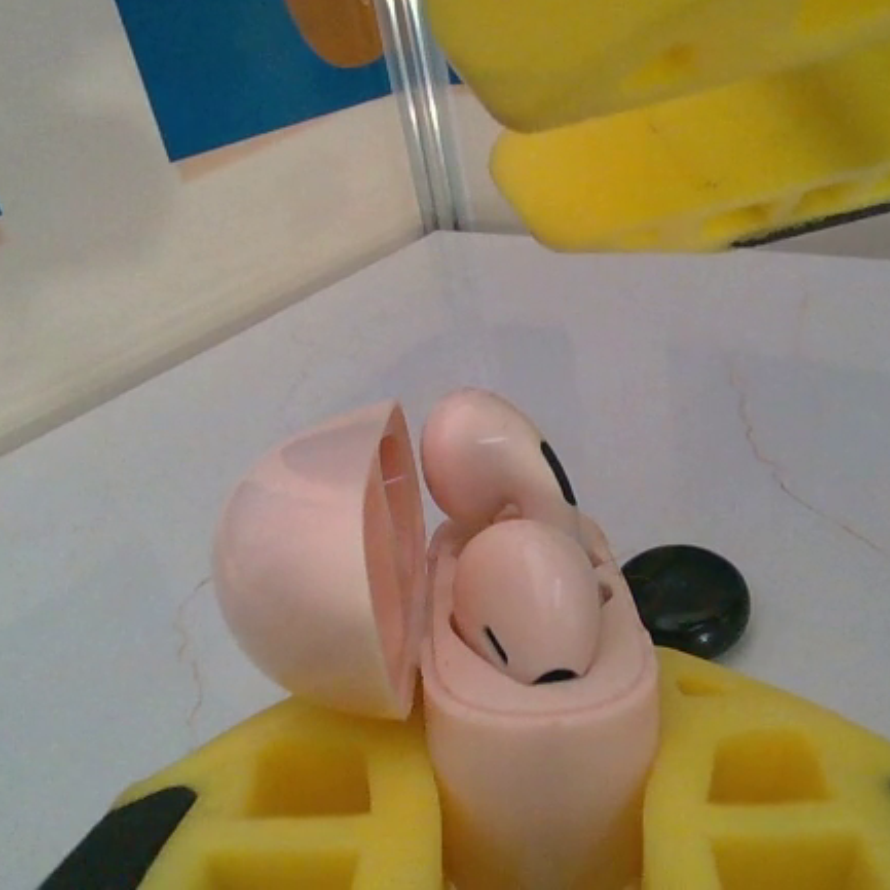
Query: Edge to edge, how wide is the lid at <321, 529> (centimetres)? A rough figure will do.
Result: Just about 2 cm.
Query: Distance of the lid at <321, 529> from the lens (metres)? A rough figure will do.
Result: I'd say 0.06 m.
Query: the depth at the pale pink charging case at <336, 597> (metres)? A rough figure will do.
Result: It's 0.06 m away.
